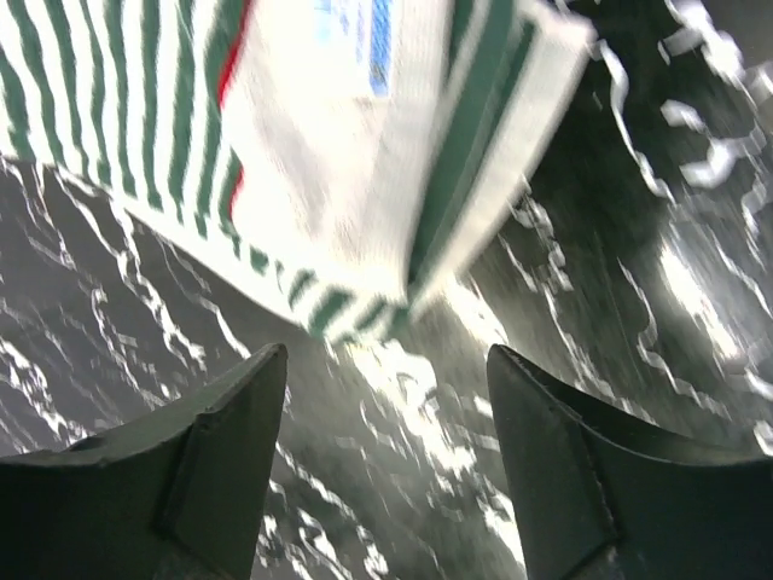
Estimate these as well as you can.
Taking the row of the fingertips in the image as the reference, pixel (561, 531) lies below it.
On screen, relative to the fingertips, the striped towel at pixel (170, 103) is higher.
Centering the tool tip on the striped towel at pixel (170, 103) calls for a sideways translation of 9.0 centimetres to the left.
